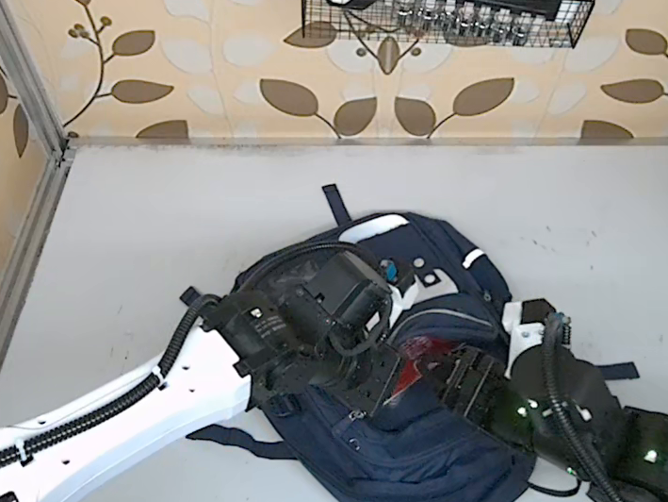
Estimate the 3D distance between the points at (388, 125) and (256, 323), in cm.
75.2
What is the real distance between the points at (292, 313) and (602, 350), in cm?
56.1
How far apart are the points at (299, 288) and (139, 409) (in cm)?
17.6
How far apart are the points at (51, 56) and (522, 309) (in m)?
0.86
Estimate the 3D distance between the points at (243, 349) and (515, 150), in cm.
82.4
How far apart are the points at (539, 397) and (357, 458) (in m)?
0.30
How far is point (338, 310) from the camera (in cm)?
58.2
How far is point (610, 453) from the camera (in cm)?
58.2
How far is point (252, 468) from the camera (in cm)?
87.0
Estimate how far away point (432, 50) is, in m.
1.12
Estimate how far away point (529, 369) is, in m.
0.58
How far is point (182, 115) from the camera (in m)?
1.22
